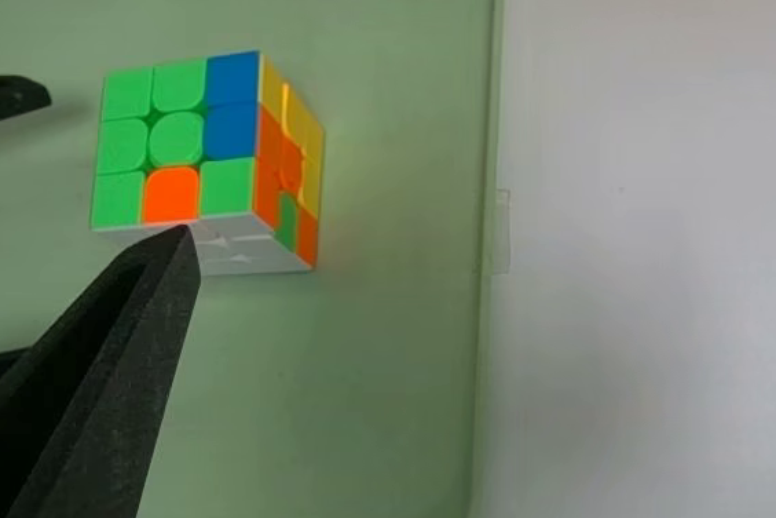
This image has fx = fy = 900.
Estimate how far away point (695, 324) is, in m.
0.288
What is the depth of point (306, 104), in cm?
34.1
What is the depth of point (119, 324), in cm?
10.0
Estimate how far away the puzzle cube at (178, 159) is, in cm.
30.1
